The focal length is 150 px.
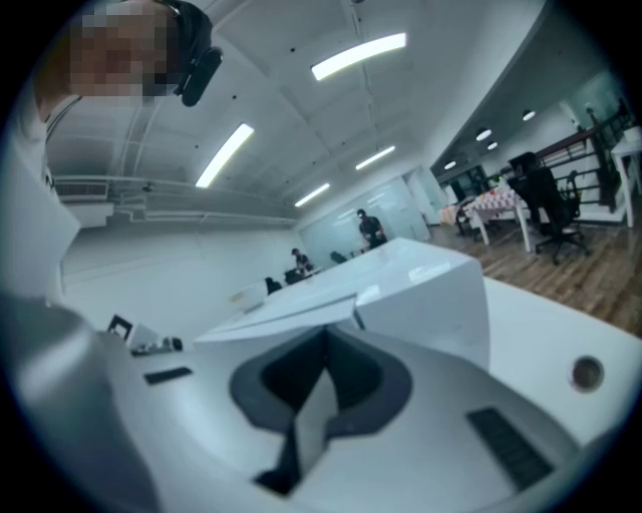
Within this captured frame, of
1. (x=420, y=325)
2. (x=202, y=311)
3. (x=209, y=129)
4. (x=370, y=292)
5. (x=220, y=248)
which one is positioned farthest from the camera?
(x=220, y=248)

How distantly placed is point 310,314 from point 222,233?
398.2cm

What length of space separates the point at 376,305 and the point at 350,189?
17.688 feet

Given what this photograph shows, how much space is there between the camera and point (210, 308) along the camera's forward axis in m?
2.34

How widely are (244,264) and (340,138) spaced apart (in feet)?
14.14

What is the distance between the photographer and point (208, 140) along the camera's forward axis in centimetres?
188.1

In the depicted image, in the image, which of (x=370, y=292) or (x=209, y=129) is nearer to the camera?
(x=370, y=292)

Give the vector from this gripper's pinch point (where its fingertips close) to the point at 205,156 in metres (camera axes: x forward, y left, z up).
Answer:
(2.018, 2.263, 1.847)

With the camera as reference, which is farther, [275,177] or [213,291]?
[275,177]

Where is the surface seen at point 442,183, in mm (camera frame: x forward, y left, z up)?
(4215, -4107, 2361)

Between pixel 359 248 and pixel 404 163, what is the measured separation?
3.30 metres

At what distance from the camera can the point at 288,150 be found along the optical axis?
11.092 feet

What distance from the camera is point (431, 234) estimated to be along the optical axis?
439.8 centimetres

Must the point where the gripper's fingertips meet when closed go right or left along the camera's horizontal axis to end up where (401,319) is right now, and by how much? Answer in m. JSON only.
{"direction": "right", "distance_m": 0.064}

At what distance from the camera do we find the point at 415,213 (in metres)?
4.38

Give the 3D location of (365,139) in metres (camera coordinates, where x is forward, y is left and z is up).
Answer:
(3.781, -1.195, 3.303)

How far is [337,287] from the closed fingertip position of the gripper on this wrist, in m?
0.10

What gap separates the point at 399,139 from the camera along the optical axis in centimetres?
419.9

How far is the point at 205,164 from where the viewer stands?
228.0 cm

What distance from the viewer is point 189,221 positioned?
8.520 ft

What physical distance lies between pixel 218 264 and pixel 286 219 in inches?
105.09

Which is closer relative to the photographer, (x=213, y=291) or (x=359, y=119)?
(x=213, y=291)

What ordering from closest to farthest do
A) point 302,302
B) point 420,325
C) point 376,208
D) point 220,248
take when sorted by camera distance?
point 420,325 < point 302,302 < point 220,248 < point 376,208

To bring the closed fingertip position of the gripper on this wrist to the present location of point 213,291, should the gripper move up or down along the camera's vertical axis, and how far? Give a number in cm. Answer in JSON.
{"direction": "down", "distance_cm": 73.5}

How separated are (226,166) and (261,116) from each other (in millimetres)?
1406

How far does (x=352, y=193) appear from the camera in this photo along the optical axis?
495.2cm

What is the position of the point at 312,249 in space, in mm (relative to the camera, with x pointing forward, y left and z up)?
(5510, 464, 52)
